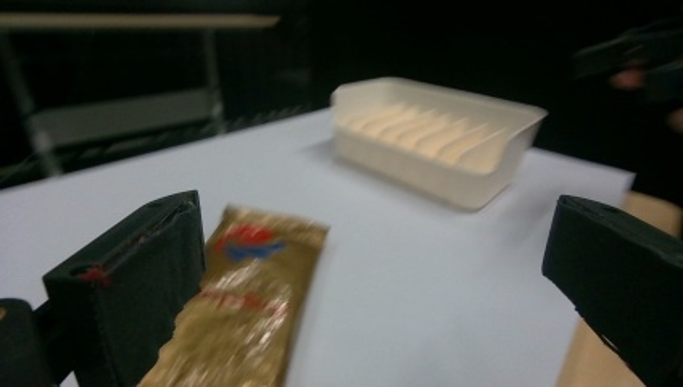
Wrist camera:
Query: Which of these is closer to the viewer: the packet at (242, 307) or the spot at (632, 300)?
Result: The spot at (632, 300)
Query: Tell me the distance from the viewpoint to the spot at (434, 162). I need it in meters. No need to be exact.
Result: 0.37 m
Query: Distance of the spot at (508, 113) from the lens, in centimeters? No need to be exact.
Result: 43 cm
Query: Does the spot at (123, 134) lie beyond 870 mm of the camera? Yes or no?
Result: Yes
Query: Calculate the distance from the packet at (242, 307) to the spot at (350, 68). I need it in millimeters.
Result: 1313 mm
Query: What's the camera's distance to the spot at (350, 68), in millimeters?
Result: 1396 mm
